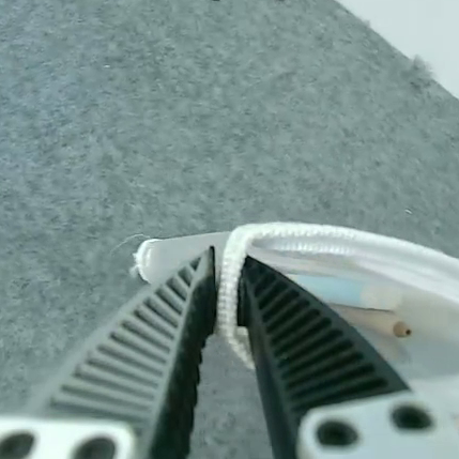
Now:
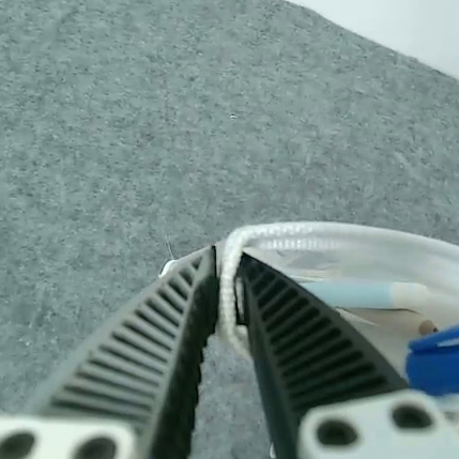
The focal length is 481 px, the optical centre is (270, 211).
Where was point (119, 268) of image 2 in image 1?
hidden
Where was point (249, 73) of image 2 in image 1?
[432, 175]
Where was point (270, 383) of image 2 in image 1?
on the gripper
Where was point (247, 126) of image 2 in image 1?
[418, 224]
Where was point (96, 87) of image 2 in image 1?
[292, 143]
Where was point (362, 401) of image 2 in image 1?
on the gripper
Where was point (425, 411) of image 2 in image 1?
on the gripper
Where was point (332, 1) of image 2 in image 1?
out of view
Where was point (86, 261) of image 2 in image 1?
hidden
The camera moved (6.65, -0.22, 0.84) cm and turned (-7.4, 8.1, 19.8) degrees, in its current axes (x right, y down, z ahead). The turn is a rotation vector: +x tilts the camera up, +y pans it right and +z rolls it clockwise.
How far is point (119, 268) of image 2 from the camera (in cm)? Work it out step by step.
In image 1: hidden, so can't triangulate
Depth ≈ 30.3 cm
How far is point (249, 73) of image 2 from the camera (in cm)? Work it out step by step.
In image 1: (432, 175)
Lens distortion: small
Without the rotation = (432, 175) rotated by (7.4, -8.1, -19.8) degrees = (332, 74)
Disparity in x = 332 - 249 = 83 px
Pixels from centre = 332 - 270 = 62 px
Depth = (focal length × move right - pixels from centre × move ahead) / disparity = (481 × 6.65 - 62 × 0.84) / 83 = (3198.65 - 52.08) / 83 = 3146.57 / 83 = 37.9 cm
